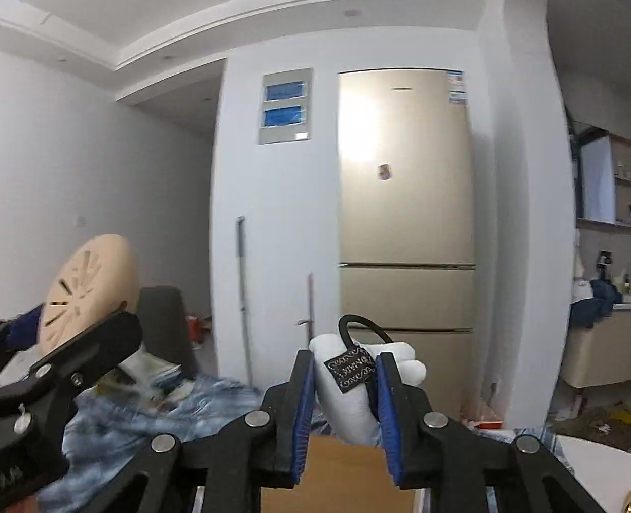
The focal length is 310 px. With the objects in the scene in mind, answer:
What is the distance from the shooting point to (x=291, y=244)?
5.921ft

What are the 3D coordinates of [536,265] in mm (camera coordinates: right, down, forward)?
(914, 20, 1060)

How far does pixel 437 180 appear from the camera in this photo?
1094 millimetres

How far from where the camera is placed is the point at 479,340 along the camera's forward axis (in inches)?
60.68

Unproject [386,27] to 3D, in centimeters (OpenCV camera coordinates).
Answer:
(42.4, -151.8, 159.7)

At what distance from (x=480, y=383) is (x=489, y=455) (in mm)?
1872

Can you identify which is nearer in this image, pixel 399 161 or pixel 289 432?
pixel 289 432

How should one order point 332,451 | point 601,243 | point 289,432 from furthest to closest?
point 601,243, point 332,451, point 289,432

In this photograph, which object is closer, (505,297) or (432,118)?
(432,118)

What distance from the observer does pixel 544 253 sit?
41.23 inches

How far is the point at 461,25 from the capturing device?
1425 mm

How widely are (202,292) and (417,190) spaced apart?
310.8 centimetres

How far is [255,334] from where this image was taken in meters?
1.892

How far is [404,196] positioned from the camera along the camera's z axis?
1.131m

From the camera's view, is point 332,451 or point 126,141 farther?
point 126,141

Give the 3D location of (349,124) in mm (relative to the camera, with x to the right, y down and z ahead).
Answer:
(130, -532, 1174)

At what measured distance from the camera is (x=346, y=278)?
1.206 m

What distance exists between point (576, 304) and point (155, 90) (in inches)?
133.16

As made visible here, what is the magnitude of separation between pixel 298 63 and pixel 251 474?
215.1cm

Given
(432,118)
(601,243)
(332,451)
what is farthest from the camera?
(601,243)

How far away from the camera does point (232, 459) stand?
0.205 ft

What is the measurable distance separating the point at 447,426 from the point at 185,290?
3.606 meters

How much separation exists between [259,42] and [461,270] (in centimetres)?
201.6
